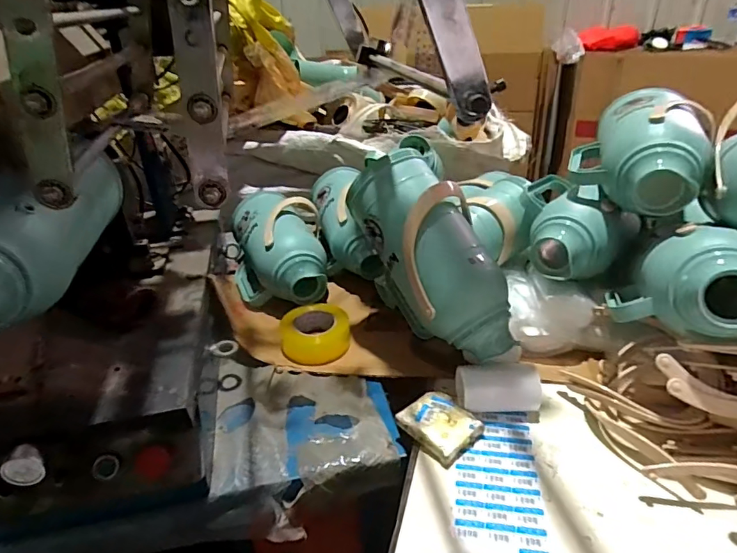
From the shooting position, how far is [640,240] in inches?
34.29

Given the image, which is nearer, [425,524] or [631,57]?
[425,524]

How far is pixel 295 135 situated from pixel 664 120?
86.1cm

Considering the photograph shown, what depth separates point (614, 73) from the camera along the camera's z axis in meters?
2.160

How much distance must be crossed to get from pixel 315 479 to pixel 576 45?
7.751 ft

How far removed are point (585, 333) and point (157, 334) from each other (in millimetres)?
685

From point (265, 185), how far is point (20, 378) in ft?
2.834

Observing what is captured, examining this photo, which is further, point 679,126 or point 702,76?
point 702,76

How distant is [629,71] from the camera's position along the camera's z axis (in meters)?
2.132

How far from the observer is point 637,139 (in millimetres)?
717

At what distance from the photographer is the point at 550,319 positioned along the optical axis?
2.649 ft

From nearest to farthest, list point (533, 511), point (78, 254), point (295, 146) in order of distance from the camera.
1. point (78, 254)
2. point (533, 511)
3. point (295, 146)

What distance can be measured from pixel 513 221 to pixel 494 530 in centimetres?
53.7

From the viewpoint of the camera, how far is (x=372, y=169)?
75.1 centimetres

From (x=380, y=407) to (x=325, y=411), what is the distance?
0.088 meters

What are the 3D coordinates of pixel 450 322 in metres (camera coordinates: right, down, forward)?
(0.122, 0.068, 0.712)

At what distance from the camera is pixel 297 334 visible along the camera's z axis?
866 mm

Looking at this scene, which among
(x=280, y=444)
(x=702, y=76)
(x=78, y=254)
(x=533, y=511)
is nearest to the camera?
(x=78, y=254)

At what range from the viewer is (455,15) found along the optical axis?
1.133 ft

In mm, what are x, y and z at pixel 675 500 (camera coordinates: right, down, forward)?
(389, 283, 604)

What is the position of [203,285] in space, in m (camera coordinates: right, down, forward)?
(-0.279, 0.015, 0.804)

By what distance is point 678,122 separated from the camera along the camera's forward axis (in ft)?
2.359

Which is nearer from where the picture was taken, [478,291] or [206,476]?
[206,476]
